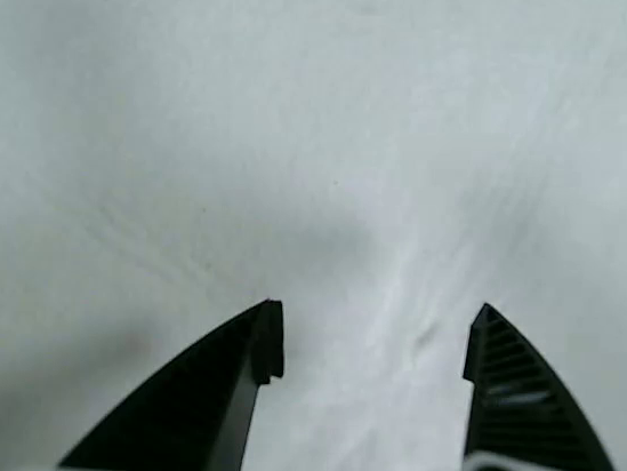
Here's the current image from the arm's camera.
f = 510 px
The distance from the surface at (575, 47) to the surface at (282, 105) is 12 centimetres.
The distance between the lens and the surface at (495, 246) is 18 centimetres.
The segment joining the surface at (597, 377) and the surface at (495, 246) has a length of 5 centimetres.
